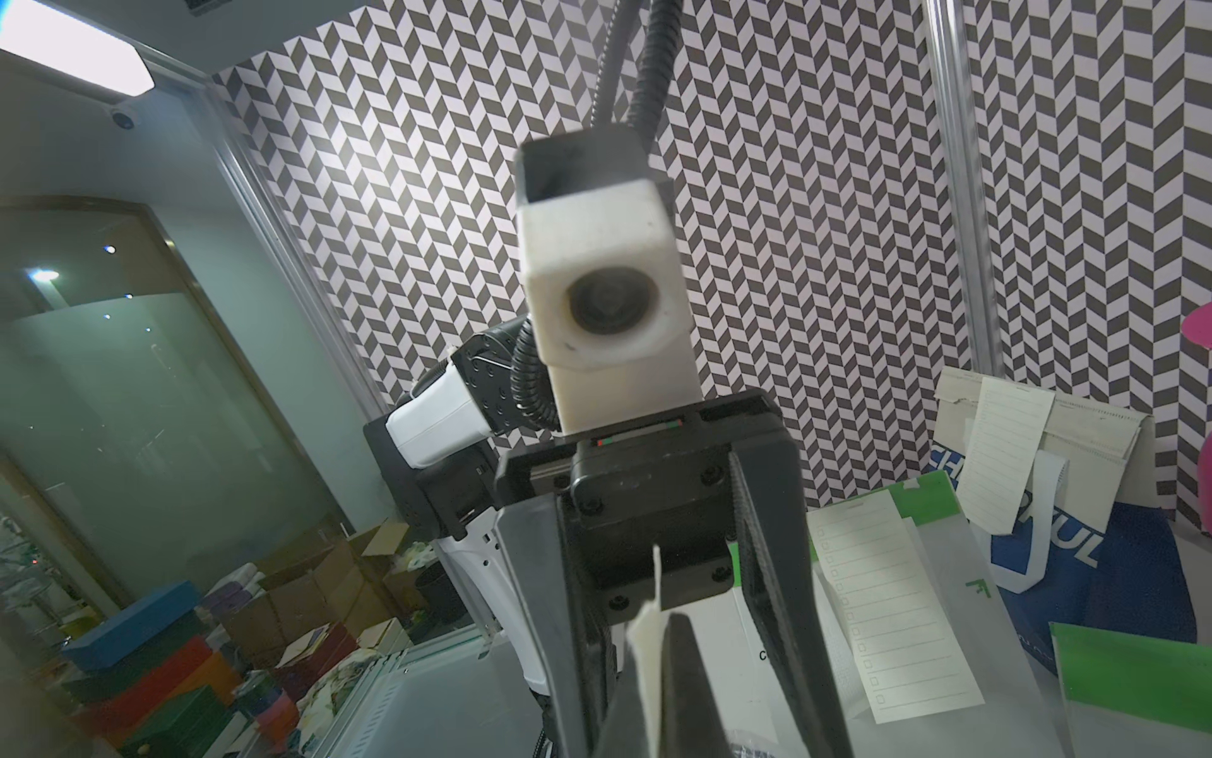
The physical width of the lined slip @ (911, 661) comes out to 6.3 cm.
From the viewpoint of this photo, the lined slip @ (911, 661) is 28.1 cm away.
